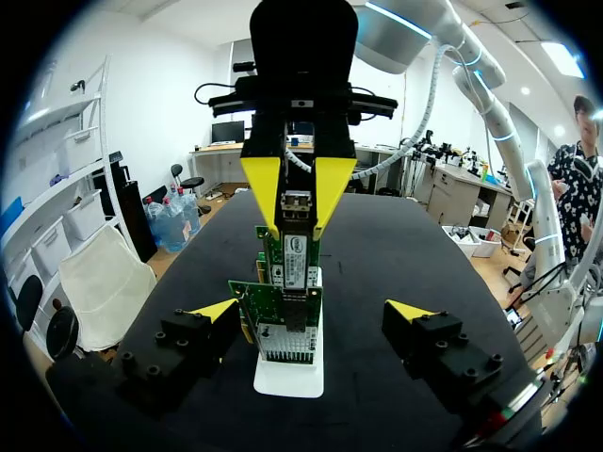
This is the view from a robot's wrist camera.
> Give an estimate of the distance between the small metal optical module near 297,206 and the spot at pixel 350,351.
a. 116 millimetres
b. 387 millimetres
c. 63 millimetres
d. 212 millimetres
d.
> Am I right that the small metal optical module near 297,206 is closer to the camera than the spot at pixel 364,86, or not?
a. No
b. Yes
b.
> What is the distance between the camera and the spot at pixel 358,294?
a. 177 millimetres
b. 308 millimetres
b.
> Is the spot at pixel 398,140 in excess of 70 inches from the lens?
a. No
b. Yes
b.
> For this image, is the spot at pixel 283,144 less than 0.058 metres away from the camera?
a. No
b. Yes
a.
